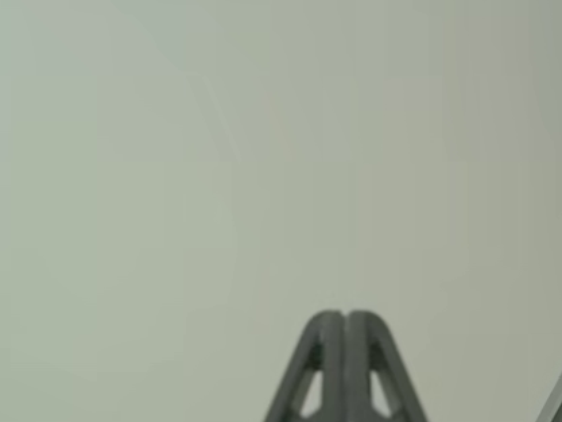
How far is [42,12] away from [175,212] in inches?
9.04

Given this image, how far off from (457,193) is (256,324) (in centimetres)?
28.3

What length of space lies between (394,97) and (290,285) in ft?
0.800

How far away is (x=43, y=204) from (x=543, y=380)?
64.1cm

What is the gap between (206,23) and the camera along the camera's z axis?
0.677 meters

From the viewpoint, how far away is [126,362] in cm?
82.2

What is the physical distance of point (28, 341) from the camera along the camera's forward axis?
0.816 m

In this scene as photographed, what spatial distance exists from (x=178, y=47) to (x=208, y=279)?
25.6 cm

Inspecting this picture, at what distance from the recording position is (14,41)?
0.689 meters

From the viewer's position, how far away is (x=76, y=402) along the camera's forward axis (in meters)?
0.846

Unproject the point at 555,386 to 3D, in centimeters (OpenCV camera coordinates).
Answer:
(35.8, 22.7, 81.2)

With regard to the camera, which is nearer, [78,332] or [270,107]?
[270,107]

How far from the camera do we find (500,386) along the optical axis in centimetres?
81.6

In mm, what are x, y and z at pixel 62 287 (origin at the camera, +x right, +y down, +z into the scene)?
(-252, 91, 787)

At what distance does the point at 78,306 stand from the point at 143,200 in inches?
6.33

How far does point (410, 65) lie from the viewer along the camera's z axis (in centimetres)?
68.2

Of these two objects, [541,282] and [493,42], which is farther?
[541,282]

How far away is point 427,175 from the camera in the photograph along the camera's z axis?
72.0 centimetres

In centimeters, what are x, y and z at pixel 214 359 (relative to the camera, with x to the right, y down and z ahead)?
(-8.3, 18.5, 81.7)

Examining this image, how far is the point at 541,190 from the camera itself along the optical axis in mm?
722
